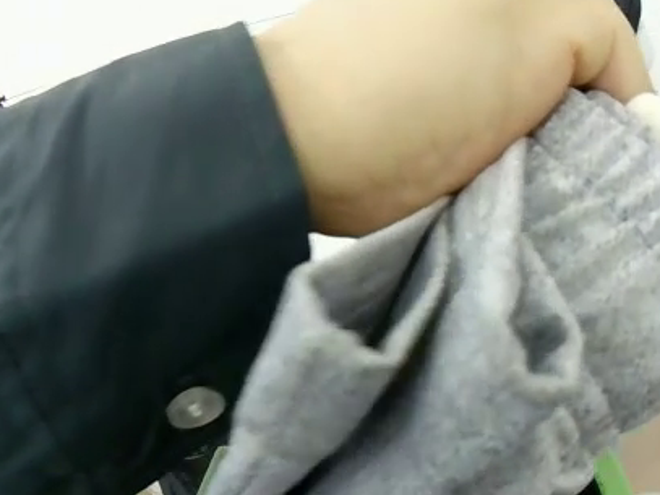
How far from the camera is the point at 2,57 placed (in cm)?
185.6

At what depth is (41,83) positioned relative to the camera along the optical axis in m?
1.861

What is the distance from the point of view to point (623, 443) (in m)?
0.604

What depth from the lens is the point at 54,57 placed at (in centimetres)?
181.0

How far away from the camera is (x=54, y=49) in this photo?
179.7 cm

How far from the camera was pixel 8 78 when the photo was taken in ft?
6.195

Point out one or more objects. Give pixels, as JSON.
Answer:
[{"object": "dark sleeve", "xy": [41, 284]}]

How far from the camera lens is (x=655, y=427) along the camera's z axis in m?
0.608
